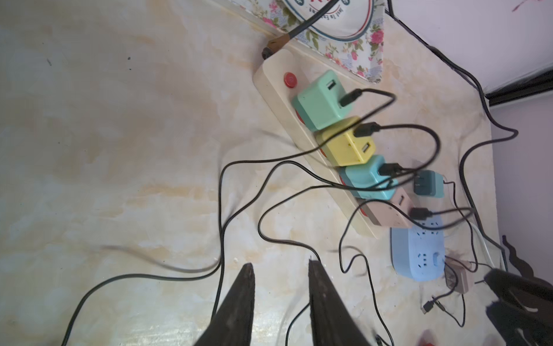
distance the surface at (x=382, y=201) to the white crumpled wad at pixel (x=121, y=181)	Not found.
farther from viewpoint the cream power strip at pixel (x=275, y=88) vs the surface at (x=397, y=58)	The surface at (x=397, y=58).
